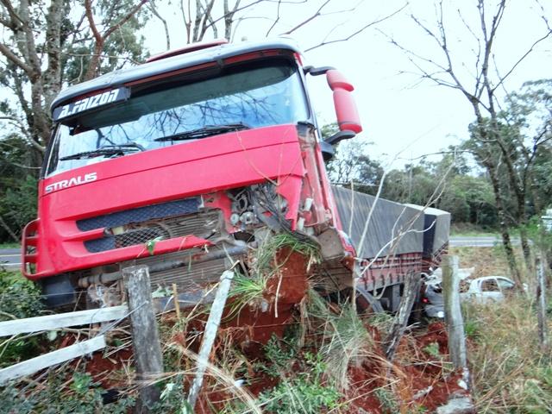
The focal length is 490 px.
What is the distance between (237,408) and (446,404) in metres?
1.77

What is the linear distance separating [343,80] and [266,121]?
988 millimetres

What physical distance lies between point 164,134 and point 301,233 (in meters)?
1.60

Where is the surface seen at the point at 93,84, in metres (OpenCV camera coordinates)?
(-1.71, -1.15, 4.57)

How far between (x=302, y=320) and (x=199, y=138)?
173 centimetres

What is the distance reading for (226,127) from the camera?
160 inches

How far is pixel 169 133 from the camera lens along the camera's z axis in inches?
168

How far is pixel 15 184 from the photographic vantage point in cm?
2264

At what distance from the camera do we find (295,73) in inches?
174

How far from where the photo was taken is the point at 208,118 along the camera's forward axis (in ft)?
14.1

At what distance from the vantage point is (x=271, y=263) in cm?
358

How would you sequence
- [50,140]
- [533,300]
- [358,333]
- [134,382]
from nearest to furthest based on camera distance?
[134,382]
[358,333]
[50,140]
[533,300]

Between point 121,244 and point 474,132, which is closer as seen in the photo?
point 121,244

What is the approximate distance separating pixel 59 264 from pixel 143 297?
54.2 inches

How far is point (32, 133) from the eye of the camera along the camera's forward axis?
1143cm

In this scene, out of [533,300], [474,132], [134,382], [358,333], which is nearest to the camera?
[134,382]

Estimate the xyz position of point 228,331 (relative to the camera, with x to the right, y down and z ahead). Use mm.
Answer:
(-348, 922, 3604)

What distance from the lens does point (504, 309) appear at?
6.03m

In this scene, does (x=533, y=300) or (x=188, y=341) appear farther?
(x=533, y=300)

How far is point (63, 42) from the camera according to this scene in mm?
14266

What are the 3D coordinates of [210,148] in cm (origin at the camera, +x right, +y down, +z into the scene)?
(-52, -46, 388)

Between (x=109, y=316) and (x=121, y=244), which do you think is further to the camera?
(x=121, y=244)

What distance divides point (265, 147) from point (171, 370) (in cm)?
178
